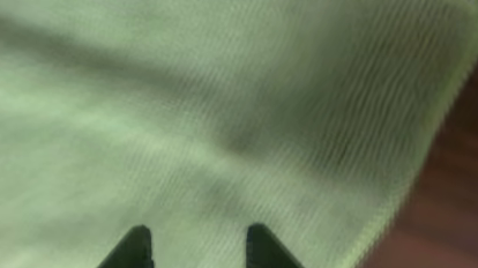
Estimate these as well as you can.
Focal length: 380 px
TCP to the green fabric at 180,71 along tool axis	2.3 inches
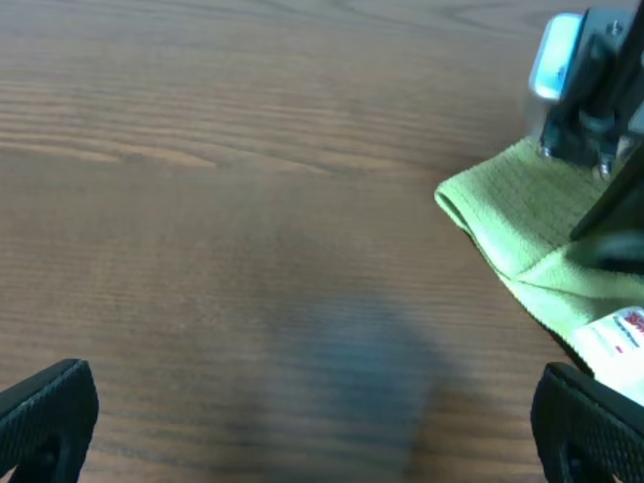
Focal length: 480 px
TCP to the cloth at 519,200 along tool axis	8.4 inches
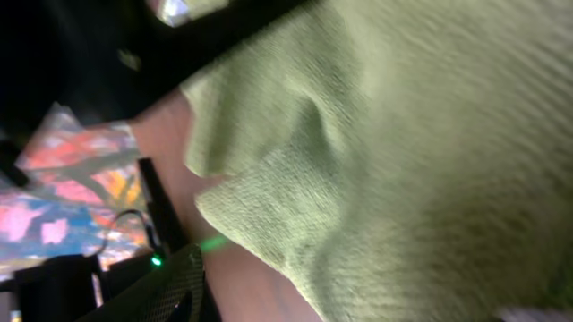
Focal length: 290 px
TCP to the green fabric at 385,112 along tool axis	0.5 inches
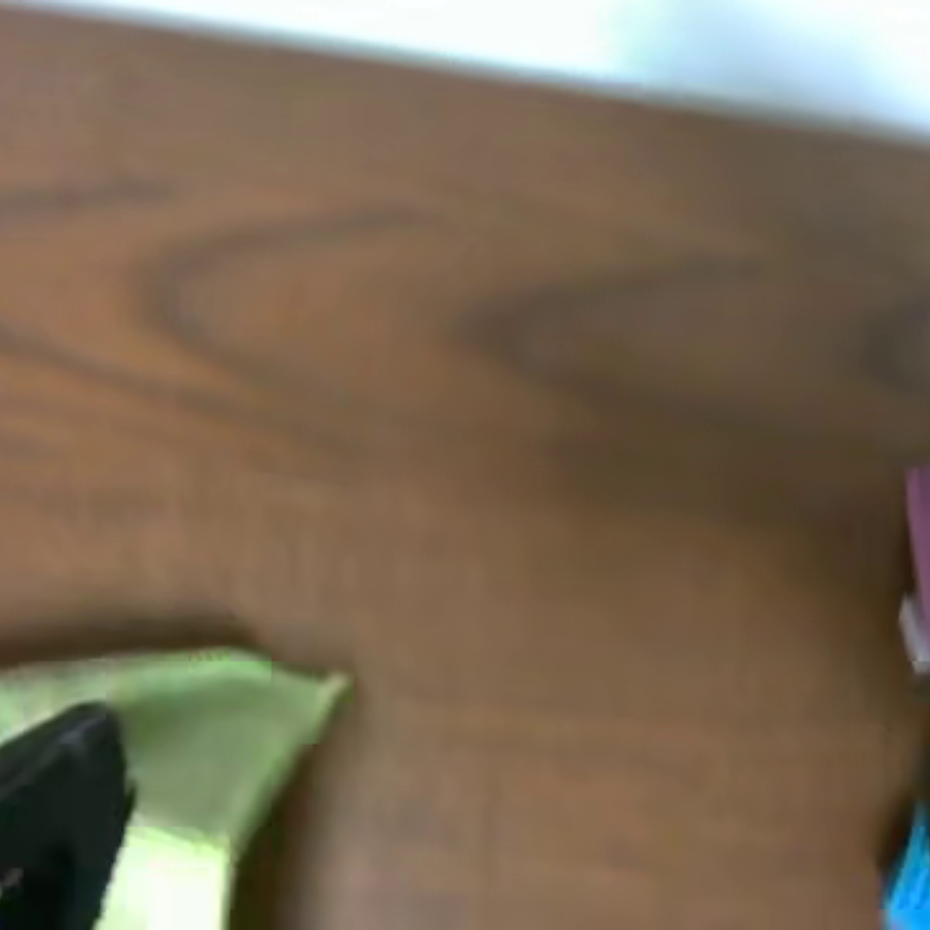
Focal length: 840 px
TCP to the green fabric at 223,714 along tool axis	4.5 inches
